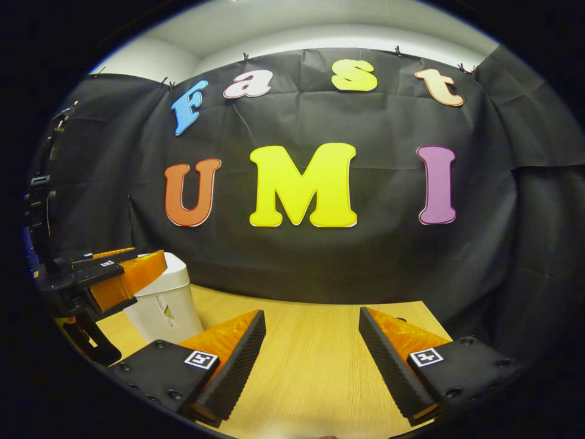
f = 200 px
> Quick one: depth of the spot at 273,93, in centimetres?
67.4 centimetres.
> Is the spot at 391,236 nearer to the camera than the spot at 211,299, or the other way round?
The spot at 391,236.
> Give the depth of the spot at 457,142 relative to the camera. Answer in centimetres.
48.5 centimetres.
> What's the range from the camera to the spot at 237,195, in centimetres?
69.9 centimetres.
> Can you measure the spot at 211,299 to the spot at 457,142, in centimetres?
121.1 centimetres.
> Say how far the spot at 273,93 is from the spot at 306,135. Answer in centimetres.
31.2 centimetres.
